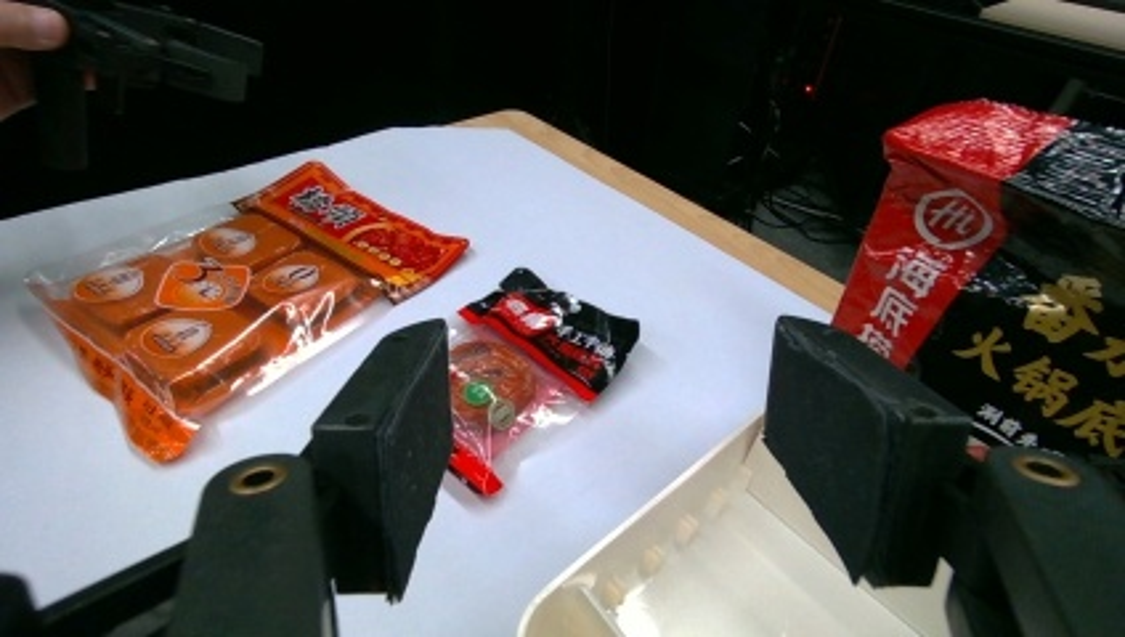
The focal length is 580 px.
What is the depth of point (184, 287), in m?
0.371
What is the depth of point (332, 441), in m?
0.067
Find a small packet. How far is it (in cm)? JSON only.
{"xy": [539, 346], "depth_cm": 37.4}
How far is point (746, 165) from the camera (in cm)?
180.0
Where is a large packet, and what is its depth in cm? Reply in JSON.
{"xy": [985, 290], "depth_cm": 21.6}
